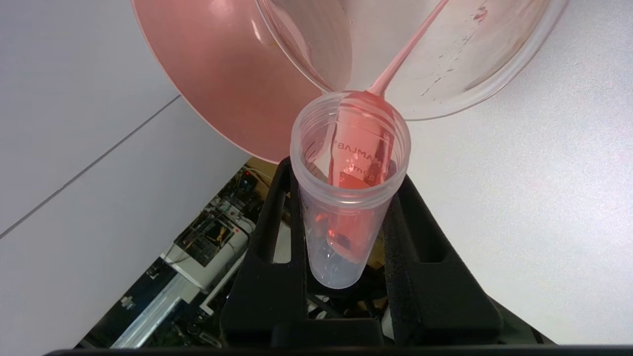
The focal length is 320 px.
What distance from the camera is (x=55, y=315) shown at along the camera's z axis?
1.454 ft

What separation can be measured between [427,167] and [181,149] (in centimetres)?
36.9

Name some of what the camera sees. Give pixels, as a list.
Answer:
- red tube (352,183)

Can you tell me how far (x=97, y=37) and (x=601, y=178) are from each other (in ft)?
1.230

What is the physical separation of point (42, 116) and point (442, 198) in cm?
34.7

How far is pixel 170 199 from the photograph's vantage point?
54.8 cm

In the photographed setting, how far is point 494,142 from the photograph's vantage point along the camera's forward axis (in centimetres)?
21.3

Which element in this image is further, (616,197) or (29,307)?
(29,307)

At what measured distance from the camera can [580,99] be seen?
164 mm

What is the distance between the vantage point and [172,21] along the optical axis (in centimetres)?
22.0

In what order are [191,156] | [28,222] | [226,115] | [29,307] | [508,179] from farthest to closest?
[191,156] > [29,307] > [28,222] > [226,115] > [508,179]

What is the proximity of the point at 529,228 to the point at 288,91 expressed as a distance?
0.725 feet

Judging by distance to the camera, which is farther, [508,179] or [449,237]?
[449,237]

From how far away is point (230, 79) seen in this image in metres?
0.260

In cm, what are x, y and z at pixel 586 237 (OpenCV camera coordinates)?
(19.4, 4.4, 22.5)

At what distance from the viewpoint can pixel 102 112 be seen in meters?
0.312

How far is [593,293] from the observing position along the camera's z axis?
0.859 ft

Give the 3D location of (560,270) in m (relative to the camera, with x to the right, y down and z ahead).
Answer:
(0.207, 0.079, 0.265)
